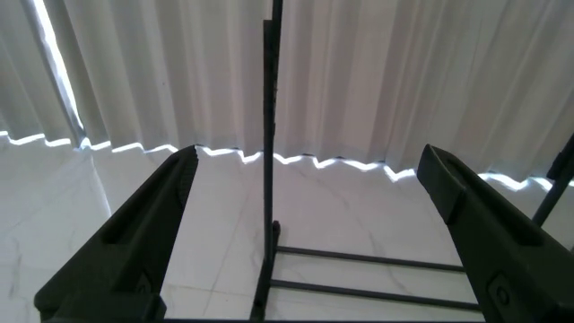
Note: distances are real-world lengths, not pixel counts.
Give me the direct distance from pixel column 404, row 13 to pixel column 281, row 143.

75.3 centimeters

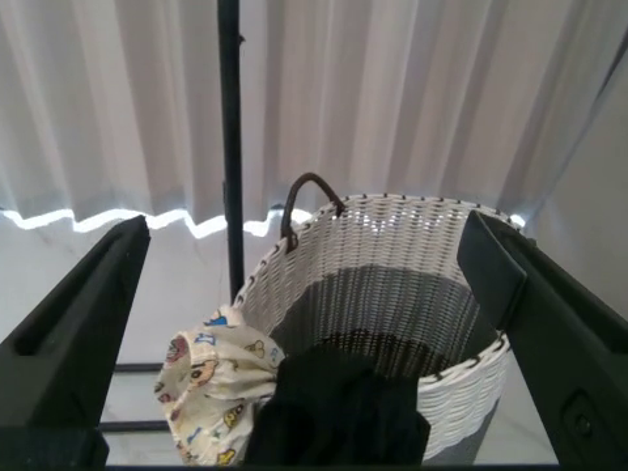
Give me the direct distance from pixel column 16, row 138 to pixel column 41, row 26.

33.0 centimeters

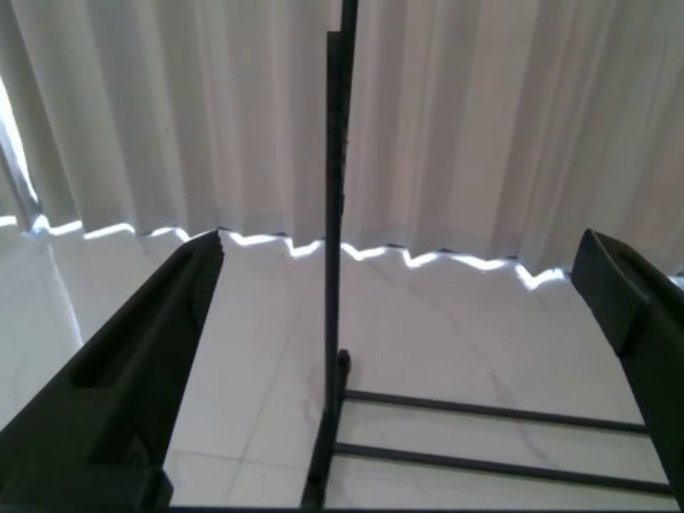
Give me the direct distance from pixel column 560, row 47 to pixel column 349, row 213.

71.7 centimeters

